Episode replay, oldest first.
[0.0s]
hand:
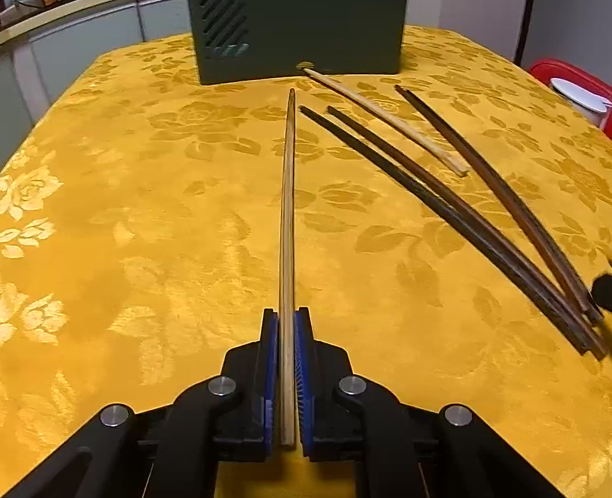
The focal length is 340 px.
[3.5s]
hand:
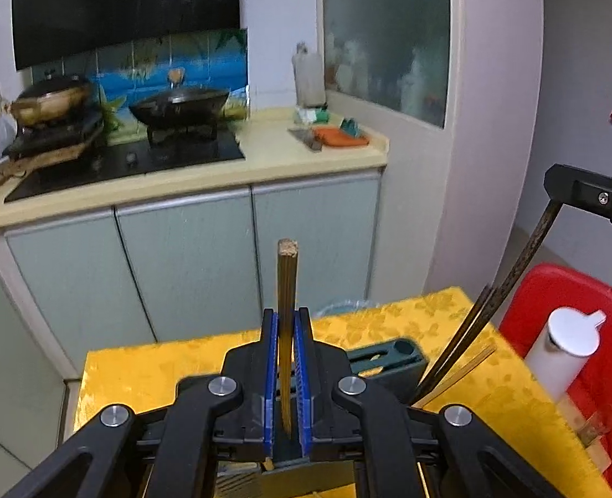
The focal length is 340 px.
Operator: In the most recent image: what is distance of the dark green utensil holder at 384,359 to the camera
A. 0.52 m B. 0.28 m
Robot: B
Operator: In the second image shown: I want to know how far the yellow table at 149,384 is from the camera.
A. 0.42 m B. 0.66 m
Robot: A
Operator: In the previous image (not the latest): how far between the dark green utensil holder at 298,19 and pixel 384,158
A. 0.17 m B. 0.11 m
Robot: A
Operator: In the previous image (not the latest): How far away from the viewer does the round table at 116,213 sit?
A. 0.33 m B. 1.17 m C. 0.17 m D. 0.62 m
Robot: C
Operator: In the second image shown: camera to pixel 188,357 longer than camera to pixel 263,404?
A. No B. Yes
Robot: B
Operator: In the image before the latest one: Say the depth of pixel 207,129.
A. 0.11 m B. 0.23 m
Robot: B
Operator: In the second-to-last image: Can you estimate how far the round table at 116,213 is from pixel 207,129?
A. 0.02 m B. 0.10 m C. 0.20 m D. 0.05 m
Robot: B
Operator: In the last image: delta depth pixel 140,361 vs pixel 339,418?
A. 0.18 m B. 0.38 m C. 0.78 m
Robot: B
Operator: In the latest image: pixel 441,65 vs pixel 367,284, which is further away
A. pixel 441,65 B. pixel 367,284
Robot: B
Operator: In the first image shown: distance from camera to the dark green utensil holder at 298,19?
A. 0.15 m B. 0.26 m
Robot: B
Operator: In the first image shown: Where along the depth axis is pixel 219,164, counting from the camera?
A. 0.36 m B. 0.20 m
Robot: B
